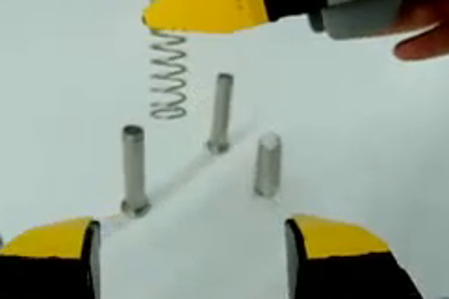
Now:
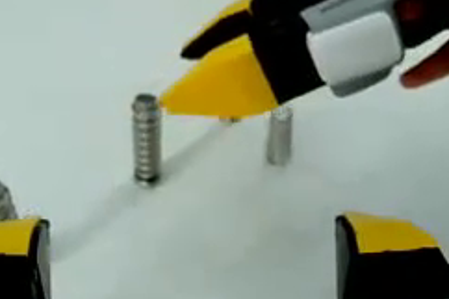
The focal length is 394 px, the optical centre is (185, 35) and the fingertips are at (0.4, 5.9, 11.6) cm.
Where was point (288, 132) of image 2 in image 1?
[276, 162]
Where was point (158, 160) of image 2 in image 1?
[145, 190]
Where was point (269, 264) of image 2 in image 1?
[251, 289]
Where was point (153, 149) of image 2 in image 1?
[140, 179]
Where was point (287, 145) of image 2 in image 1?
[276, 175]
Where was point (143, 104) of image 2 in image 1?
[131, 136]
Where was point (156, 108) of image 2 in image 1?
[142, 140]
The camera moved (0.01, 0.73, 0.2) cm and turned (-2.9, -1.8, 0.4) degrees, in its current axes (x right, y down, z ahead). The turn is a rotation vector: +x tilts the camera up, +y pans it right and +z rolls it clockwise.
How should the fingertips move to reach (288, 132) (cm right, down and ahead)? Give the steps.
Same point in image 1: (276, 162)
Lens distortion: small
Without the rotation = (276, 162) rotated by (2.9, 1.8, -0.4) degrees = (288, 141)
Parallax in y = 141 - 132 = 9 px, too small to triangulate
Depth ≈ 25.4 cm
Right of the camera ≈ 7.0 cm
Down from the camera ≈ 6.6 cm
From the fingertips = (right, down, depth) - fingertips = (7.0, 6.6, 25.4) - (0.4, 5.9, 11.6) = (6.6, 0.7, 13.8) cm
Would closing now pinch that exact spot? no
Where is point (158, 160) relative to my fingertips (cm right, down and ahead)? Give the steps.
Same point in image 1: (145, 190)
Lens distortion: too large to triangulate
Depth ≈ 21.7 cm
Right of the camera ≈ -1.5 cm
Down from the camera ≈ 7.1 cm
From the fingertips = (right, down, depth) - fingertips = (-1.5, 7.1, 21.7) - (0.4, 5.9, 11.6) = (-1.9, 1.2, 10.1) cm
Would closing now pinch that exact spot? no
